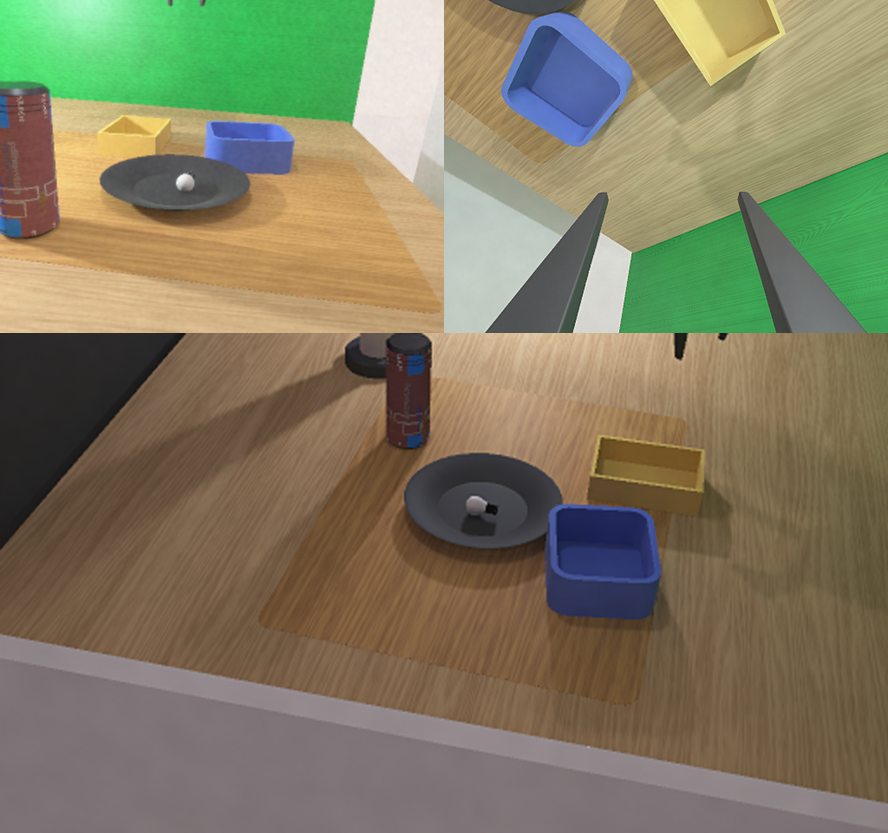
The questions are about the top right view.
**Question:** Calculate the distance from the tray at pixel (566, 78) to the surface at (689, 267).
**Answer:** 39.4 cm

**Question:** What's the distance from my viewpoint to the surface at (689, 267)?
**Answer:** 44.8 cm

**Question:** what's the real distance the surface at (773, 331) to the surface at (824, 9)
**Answer:** 39.3 cm

**Question:** Which object lies further away from the lens, the surface at (824, 9) or the tray at pixel (566, 78)?
**Answer:** the tray at pixel (566, 78)

**Question:** the depth at the surface at (544, 117)?
**Answer:** 29.0 cm

